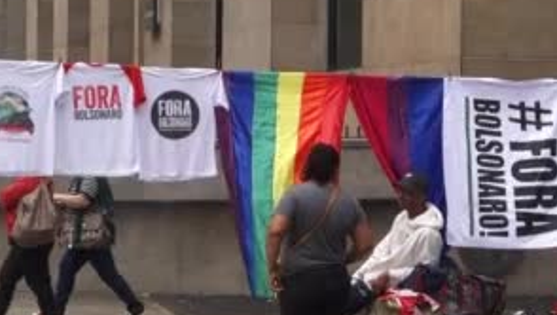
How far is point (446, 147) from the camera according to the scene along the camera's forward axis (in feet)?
32.9

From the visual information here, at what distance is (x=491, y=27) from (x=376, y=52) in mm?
2385

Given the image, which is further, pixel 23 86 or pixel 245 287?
pixel 245 287

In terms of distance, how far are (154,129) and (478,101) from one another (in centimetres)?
248

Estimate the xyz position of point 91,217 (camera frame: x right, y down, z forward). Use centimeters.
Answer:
(-157, 50, 1199)

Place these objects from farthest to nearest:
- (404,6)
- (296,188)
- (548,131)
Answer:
(404,6) > (548,131) > (296,188)

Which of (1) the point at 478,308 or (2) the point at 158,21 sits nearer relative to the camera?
(1) the point at 478,308

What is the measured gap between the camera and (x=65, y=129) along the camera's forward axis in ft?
35.0

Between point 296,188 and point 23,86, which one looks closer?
point 296,188

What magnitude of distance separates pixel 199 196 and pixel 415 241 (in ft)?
17.2

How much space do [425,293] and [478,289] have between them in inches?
13.8

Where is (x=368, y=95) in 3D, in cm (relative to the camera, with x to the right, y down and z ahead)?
(65, -44, 1016)

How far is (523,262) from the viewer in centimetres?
1453

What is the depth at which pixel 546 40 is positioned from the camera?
15250mm

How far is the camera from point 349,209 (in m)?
8.15

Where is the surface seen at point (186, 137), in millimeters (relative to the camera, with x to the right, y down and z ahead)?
(-696, -151, 10772)

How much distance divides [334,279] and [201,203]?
20.0 ft

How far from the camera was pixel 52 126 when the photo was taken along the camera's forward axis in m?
10.6

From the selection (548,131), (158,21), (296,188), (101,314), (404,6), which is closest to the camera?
(296,188)

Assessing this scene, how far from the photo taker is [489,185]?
9.90 meters

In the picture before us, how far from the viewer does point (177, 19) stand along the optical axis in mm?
24346

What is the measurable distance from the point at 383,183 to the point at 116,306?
9.71 ft

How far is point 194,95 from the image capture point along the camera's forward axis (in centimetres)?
1059
